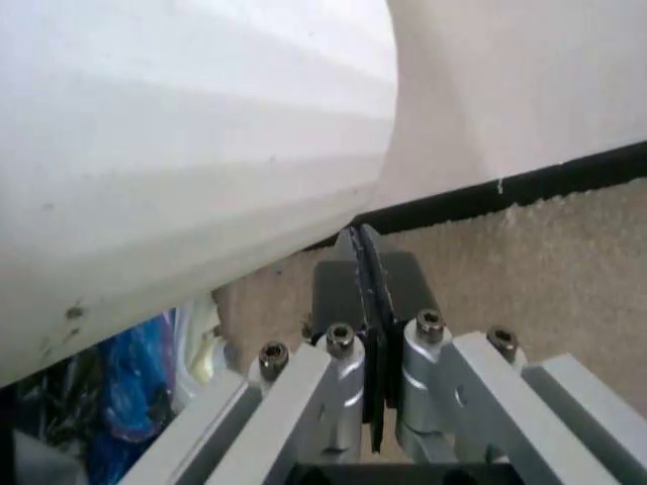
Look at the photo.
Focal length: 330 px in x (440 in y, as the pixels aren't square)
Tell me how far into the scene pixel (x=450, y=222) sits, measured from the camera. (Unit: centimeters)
Approximately 55.6 cm.
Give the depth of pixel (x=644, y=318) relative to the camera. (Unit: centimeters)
I'd estimate 37.4 cm.
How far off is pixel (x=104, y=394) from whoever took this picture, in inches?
23.1 in, roughly.
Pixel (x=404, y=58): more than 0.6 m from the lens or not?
no
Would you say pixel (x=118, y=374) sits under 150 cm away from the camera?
yes
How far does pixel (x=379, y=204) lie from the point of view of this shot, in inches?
22.8 in.
